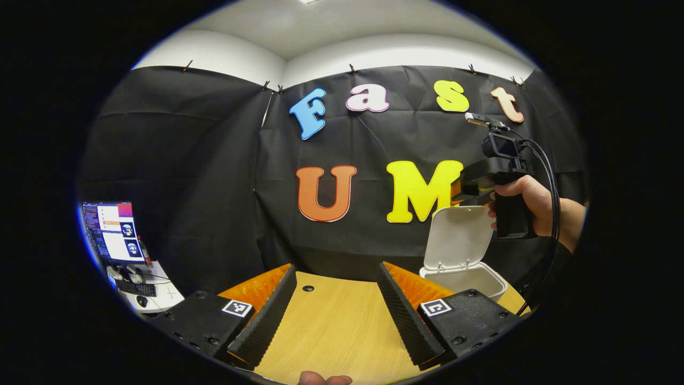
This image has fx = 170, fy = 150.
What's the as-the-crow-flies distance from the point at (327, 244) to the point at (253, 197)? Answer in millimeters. 489 mm
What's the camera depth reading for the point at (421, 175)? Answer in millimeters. 678 mm
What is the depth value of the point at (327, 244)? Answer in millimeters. 799 mm
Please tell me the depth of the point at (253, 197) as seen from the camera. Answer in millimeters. 848 mm
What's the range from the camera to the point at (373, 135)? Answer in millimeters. 730 mm
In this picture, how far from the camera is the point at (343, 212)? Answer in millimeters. 783 mm
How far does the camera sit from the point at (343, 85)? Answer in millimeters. 756 mm
